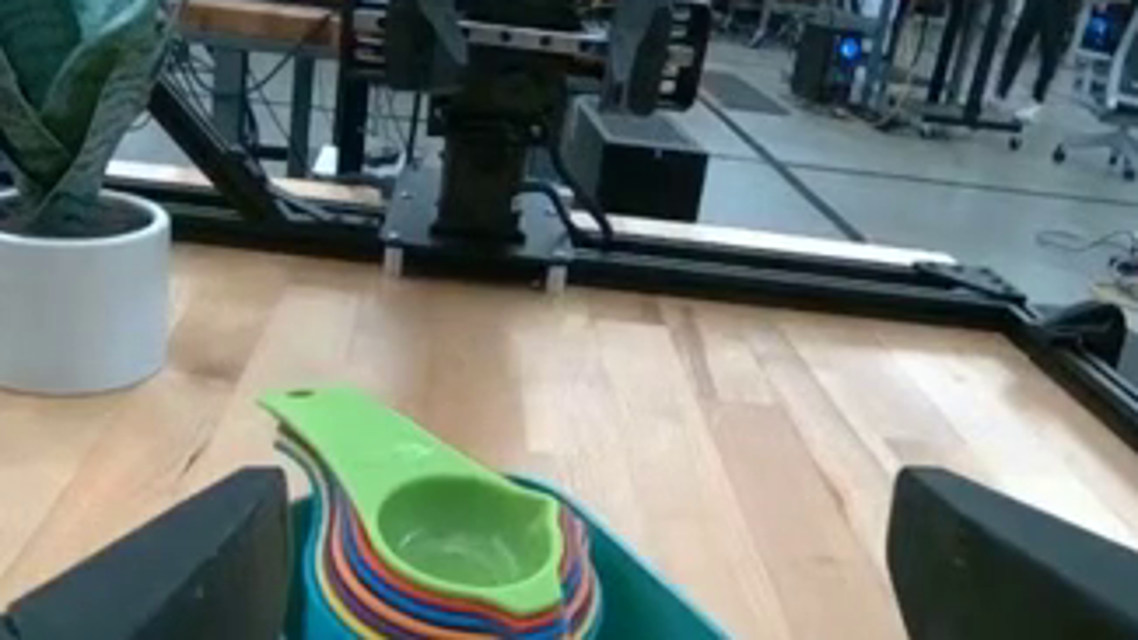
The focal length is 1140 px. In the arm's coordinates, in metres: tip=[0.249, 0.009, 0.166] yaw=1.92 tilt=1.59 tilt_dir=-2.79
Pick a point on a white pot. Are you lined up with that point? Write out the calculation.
White pot: at (64, 299)
Spot straight below the gripper: below the picture
Offset right in the picture ≈ -0.192 m
Offset up in the picture ≈ 0.384 m
Picture right, in the arm's axes = (cos(yaw), sin(yaw)) = (cos(1.92), sin(1.92)) = (-0.342, 0.940)
Picture up, in the arm's axes = (-sin(yaw), cos(yaw)) = (-0.940, -0.342)
Move = offset right × picture right + offset up × picture up = -0.192 × (-0.342, 0.940) + 0.384 × (-0.940, -0.342) = (-0.295, -0.312) m
Goal = tip + move = (0.249, 0.009) + (-0.295, -0.312) = (-0.046, -0.303) m
Distance to move = √((-0.295)² + (-0.312)²) = 0.429 m
Lined up (within 0.02 m)? 0.429 ≥ 0.02, so no
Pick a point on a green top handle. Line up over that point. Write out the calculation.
Green top handle: at (463, 526)
Spot straight below the gripper: below the picture
Offset right in the picture ≈ -0.010 m
Offset up in the picture ≈ 0.190 m
Picture right, in the arm's axes = (cos(yaw), sin(yaw)) = (cos(1.92), sin(1.92)) = (-0.342, 0.940)
Picture up, in the arm's axes = (-sin(yaw), cos(yaw)) = (-0.940, -0.342)
Move = offset right × picture right + offset up × picture up = -0.010 × (-0.342, 0.940) + 0.190 × (-0.940, -0.342) = (-0.175, -0.074) m
Goal = tip + move = (0.249, 0.009) + (-0.175, -0.074) = (0.074, -0.065) m
Distance to move = √((-0.175)² + (-0.074)²) = 0.190 m
Already lined up (within 0.02 m)? 0.190 ≥ 0.02, so no
